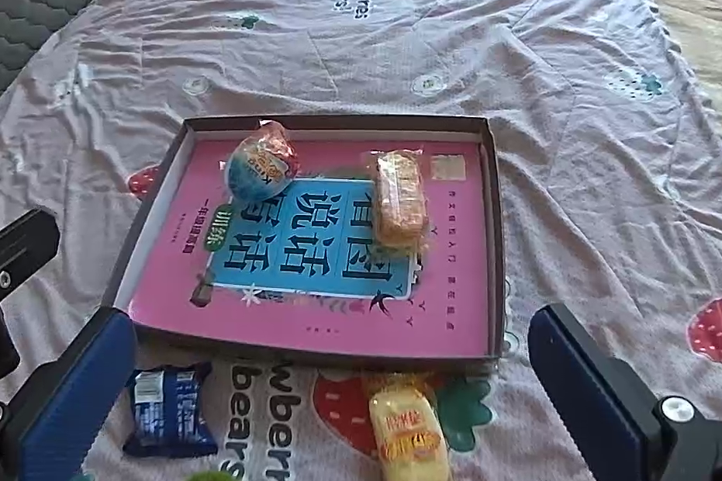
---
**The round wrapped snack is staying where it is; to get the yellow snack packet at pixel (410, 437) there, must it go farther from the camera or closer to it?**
Farther

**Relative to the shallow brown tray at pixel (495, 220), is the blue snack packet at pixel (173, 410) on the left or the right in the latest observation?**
Left

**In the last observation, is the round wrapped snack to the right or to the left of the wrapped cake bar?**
Left

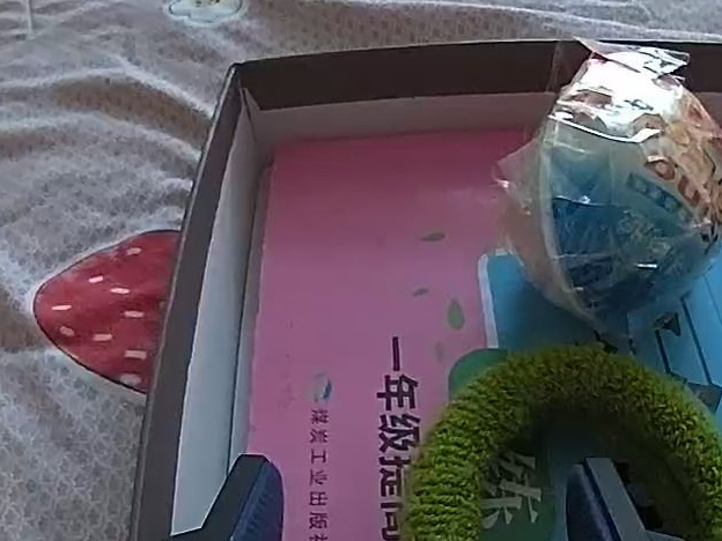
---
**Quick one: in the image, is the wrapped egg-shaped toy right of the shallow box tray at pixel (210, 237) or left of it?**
Right

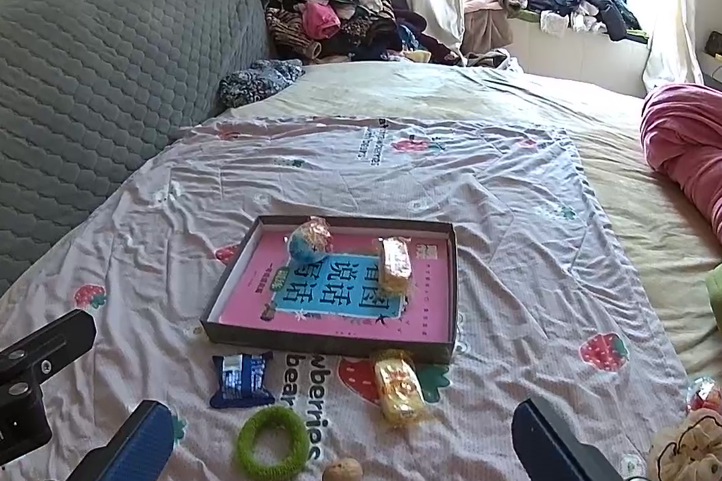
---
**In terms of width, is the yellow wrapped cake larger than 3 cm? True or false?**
True

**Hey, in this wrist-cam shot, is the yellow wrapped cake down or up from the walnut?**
Up

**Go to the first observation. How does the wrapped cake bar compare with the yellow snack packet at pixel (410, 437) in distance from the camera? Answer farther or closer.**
Farther

